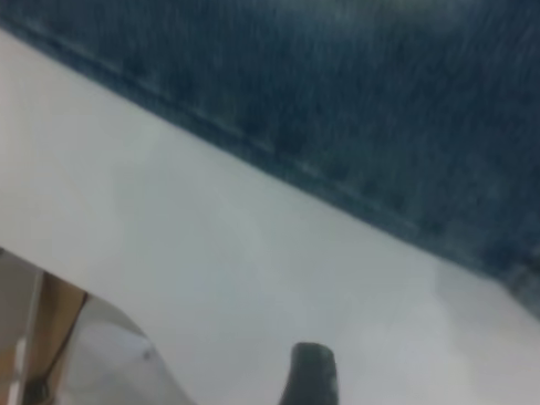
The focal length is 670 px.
Question: Report the point-to-point distance between the spot at x=385, y=354 and the spot at x=52, y=118. Answer in mm. Roughly is fine. Number only.
Answer: 168

Question: What's the depth to the spot at x=190, y=3? Answer in mm. Roughly is fine. Number only.
Answer: 250

Question: What's the depth to the spot at x=385, y=354? Answer in mm. Roughly is fine. Number only.
Answer: 246

